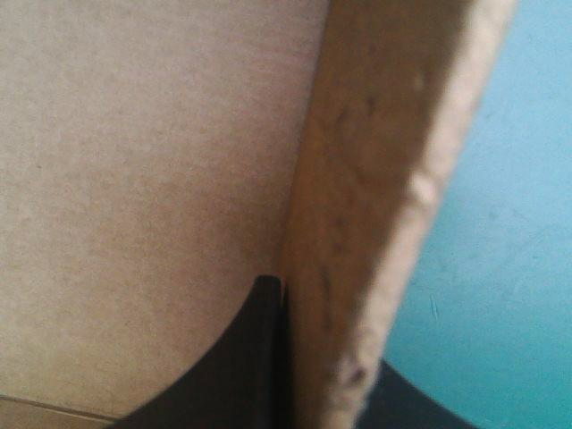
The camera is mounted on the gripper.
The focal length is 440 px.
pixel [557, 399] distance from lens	15.6 cm.
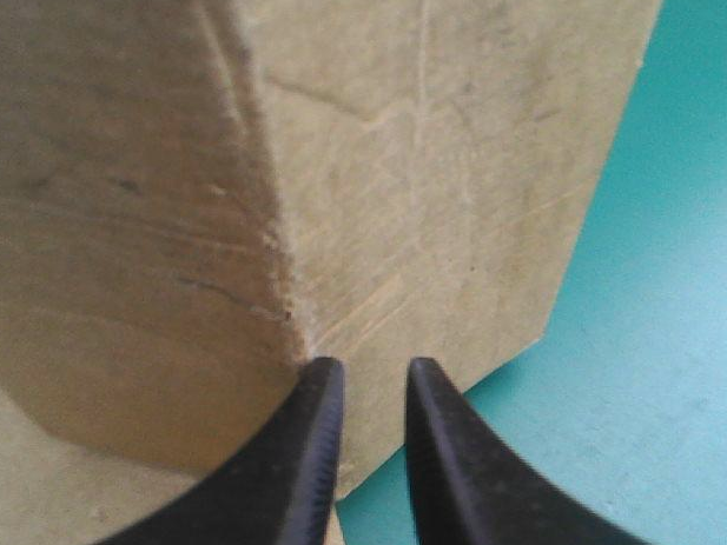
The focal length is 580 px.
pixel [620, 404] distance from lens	23.0 cm.
